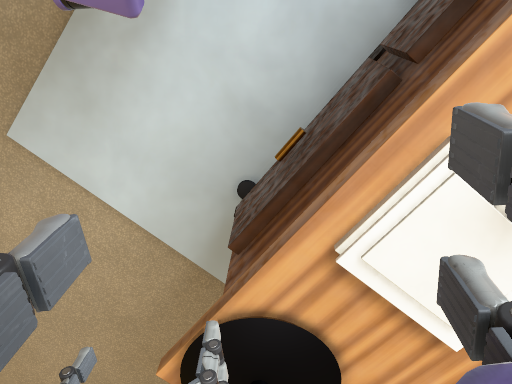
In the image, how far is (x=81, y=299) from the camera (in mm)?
1663

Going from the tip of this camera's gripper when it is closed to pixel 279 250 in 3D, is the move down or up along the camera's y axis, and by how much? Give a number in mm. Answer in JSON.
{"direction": "down", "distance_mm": 76}

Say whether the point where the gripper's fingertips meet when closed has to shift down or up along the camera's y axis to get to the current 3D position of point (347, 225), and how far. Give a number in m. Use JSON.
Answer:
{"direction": "down", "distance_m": 0.037}

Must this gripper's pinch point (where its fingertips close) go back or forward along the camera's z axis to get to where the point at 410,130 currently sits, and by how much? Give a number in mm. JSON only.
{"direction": "forward", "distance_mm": 385}

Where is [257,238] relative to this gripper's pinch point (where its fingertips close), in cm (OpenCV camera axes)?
(0.3, 10.1, 84.6)

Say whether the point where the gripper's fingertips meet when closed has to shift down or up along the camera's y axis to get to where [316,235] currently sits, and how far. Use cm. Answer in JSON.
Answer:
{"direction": "down", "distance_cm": 5.2}

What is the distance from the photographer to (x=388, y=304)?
64.6 centimetres

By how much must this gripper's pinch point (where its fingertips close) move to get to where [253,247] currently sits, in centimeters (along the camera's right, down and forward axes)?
(-0.6, 12.0, 82.7)

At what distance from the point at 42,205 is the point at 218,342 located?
1343mm

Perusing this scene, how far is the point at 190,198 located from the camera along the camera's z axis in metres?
1.436

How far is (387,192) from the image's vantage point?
1.867 feet

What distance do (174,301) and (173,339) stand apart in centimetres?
20.1

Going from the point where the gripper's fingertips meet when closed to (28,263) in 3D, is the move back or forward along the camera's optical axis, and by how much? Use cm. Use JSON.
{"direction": "back", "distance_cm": 2.4}

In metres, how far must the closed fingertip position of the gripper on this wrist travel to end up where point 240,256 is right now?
0.883

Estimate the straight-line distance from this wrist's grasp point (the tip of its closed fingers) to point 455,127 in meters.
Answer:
0.072

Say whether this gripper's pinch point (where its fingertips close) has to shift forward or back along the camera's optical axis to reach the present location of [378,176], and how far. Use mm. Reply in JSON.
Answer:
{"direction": "forward", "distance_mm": 414}

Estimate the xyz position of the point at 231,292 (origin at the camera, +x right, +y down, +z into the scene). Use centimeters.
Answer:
(-4.1, 16.6, 67.5)

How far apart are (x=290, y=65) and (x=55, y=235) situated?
3.877 feet

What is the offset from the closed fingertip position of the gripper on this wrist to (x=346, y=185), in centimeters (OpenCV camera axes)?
(12.6, -2.1, 42.2)

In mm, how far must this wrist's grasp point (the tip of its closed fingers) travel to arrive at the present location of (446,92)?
455
